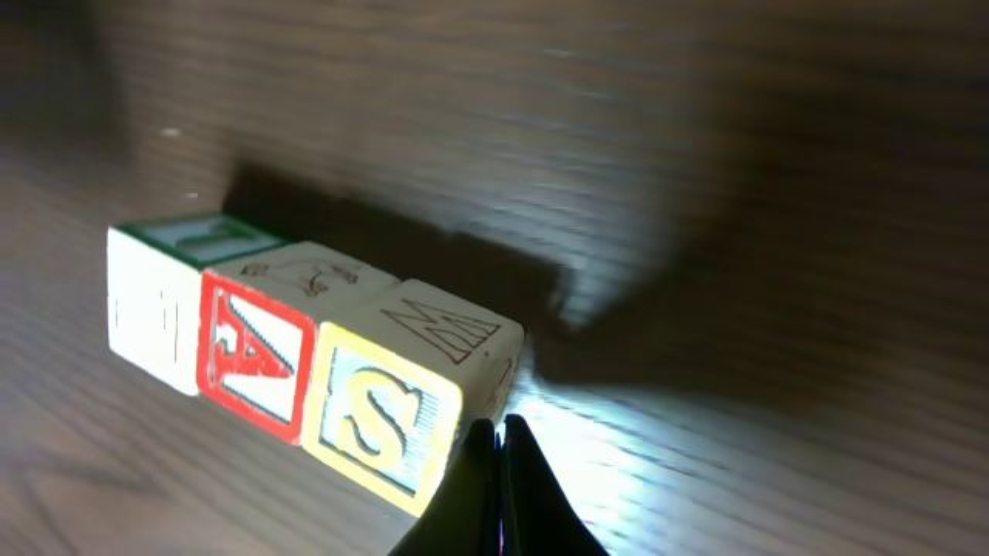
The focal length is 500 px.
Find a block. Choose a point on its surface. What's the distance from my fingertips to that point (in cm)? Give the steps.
Where the fingertips would meet: pixel (488, 459), depth ≈ 9.5 cm
Block: pixel (159, 249), depth ≈ 10.3 cm
Ahead = object depth - fingertip depth = 10.3 - 9.5 = 0.8 cm
Right of the fingertips ≈ -6.8 cm
Down from the fingertips ≈ -4.0 cm
Straight-line distance = sqrt(ahead^2 + right^2 + down^2) = sqrt(0.8^2 + (-6.8)^2 + (-4.0)^2) = 7.9 cm
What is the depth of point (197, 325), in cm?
10.1
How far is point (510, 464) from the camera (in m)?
0.07
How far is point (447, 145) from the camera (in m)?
0.10
